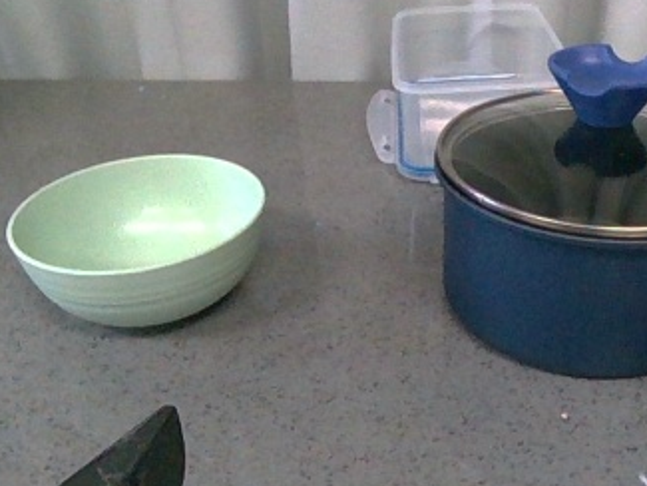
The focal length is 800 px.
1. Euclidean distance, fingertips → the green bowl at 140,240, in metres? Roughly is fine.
Approximately 0.43 metres
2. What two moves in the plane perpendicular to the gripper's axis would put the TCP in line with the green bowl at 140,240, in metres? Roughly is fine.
0.19 metres left, 0.17 metres down
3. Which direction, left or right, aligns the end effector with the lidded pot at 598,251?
Right
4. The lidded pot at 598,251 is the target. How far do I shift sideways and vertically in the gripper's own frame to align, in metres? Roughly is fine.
0.07 metres right, 0.11 metres down
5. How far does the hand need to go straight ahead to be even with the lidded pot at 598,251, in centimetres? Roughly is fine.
Approximately 23 centimetres
